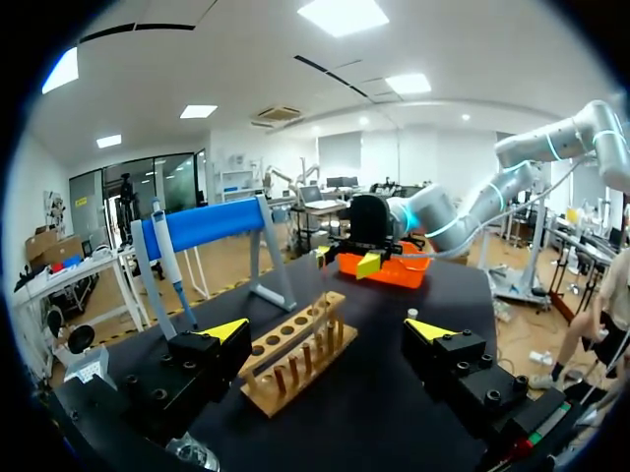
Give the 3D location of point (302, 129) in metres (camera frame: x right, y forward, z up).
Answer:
(-0.604, 4.889, 3.093)

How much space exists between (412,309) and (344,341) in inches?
6.90

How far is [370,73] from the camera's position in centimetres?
208.4

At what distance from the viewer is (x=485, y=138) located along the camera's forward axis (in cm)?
330.5

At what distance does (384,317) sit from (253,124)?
489.0cm

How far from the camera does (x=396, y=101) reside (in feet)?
9.928

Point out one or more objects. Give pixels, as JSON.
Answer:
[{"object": "rack", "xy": [296, 359]}]

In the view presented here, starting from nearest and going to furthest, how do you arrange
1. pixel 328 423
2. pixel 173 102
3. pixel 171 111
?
pixel 328 423 < pixel 173 102 < pixel 171 111

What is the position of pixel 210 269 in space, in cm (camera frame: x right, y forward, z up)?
(-161.0, 259.7, -33.1)

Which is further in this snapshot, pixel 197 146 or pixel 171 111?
pixel 197 146

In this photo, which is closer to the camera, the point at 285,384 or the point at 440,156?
the point at 285,384

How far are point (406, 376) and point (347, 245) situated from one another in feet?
0.828

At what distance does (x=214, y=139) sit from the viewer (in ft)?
12.653

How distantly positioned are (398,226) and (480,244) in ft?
12.538

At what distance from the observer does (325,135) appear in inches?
227.58

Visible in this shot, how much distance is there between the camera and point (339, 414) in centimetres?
22.5

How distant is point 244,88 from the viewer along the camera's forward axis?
90.46 inches

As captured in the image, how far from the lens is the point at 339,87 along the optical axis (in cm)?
260.2
